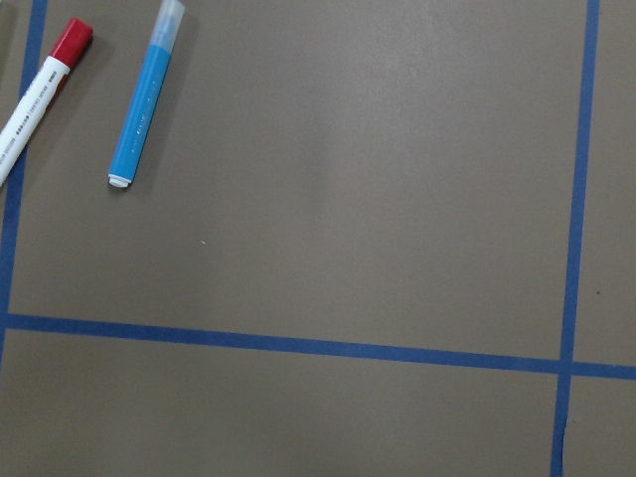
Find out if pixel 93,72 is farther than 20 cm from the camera yes
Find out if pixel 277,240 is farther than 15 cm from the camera yes
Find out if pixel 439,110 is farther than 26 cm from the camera yes
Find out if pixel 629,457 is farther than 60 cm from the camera no
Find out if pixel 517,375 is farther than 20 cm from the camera yes
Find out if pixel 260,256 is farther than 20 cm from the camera yes
